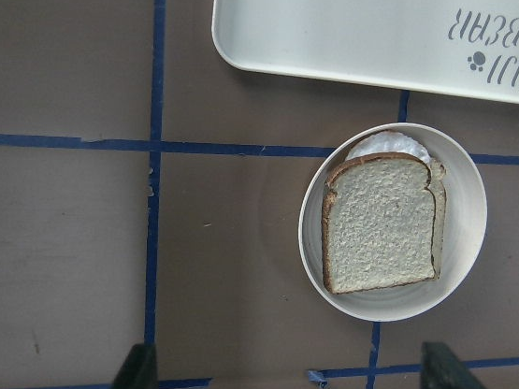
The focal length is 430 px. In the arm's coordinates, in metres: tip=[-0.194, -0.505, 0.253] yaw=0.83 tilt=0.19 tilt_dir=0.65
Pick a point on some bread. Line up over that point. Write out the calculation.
Bread: pixel (384, 199)
Where the gripper would land: (214, 220)
Error right in the image ≈ 0.154 m
Error up in the image ≈ 0.019 m
Image right, in the arm's axes = (cos(yaw), sin(yaw)) = (cos(0.83), sin(0.83)) = (0.675, 0.738)
Image up, in the arm's axes = (-sin(yaw), cos(yaw)) = (-0.738, 0.675)
Move = error right · image right + error up · image up = 0.154 · (0.675, 0.738) + 0.019 · (-0.738, 0.675) = (0.090, 0.126) m
Target = tip + move = (-0.194, -0.505) + (0.090, 0.126) = (-0.104, -0.379) m
Length of the move = √(0.090² + 0.126²) = 0.155 m
Lined up to begin with (within 0.02 m)? 0.155 ≥ 0.02, so no
